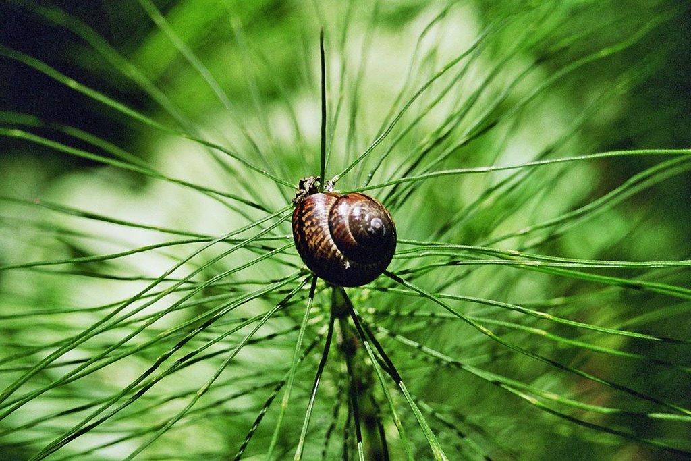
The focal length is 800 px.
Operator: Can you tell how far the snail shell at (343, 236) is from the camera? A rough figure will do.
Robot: 15 centimeters
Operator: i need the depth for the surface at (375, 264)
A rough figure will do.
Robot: 15 centimeters
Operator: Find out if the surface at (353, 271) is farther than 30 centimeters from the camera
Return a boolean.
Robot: False
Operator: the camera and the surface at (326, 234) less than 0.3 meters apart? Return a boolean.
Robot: True
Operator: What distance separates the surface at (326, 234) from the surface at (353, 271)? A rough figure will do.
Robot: 1 centimeter
